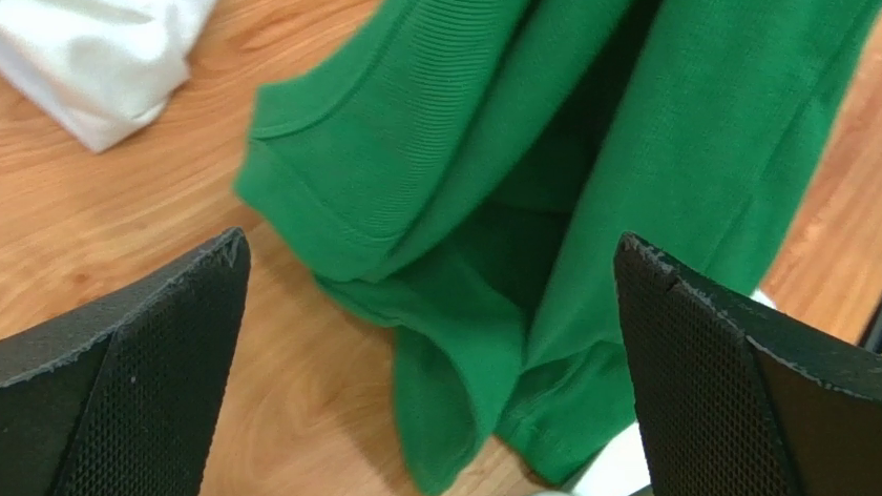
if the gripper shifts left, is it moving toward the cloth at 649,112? no
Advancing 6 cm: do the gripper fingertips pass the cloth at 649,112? yes
